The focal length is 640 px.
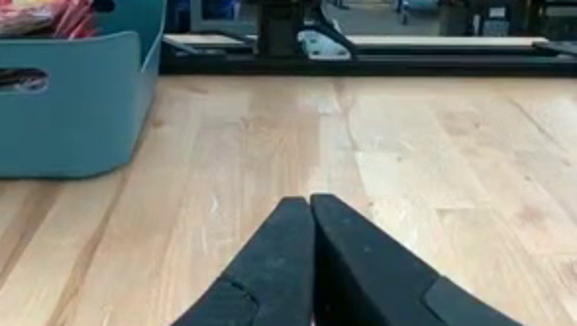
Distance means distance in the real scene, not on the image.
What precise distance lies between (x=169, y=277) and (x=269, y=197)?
0.385ft

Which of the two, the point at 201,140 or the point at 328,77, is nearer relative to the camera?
the point at 201,140

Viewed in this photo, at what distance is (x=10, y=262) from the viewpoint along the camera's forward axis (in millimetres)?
397

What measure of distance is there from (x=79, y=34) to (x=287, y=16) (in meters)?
0.251

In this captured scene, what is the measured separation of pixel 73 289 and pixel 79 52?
0.541ft

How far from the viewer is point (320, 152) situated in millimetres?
555

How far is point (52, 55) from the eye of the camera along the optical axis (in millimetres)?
431

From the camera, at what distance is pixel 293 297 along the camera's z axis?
71 mm

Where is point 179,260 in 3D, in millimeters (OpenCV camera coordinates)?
(-70, 61, 406)

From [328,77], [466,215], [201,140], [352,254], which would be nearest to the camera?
[352,254]

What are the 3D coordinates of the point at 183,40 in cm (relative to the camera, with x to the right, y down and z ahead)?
(-14.8, -17.2, 87.5)

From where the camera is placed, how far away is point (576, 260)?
1.379 ft

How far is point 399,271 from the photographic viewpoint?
0.078 metres

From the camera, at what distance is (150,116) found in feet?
2.038

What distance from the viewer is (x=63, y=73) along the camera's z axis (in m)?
0.440

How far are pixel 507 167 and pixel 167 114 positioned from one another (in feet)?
1.039

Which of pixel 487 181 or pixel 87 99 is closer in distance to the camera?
pixel 87 99

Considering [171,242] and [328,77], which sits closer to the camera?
[171,242]

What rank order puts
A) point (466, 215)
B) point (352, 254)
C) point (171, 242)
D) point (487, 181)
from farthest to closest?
point (487, 181)
point (466, 215)
point (171, 242)
point (352, 254)

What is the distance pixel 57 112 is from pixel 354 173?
23.6 cm

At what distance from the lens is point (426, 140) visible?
58.2 centimetres

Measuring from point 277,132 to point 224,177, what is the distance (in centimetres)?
10.2

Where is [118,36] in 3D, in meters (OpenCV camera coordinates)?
(-0.122, -0.090, 0.442)
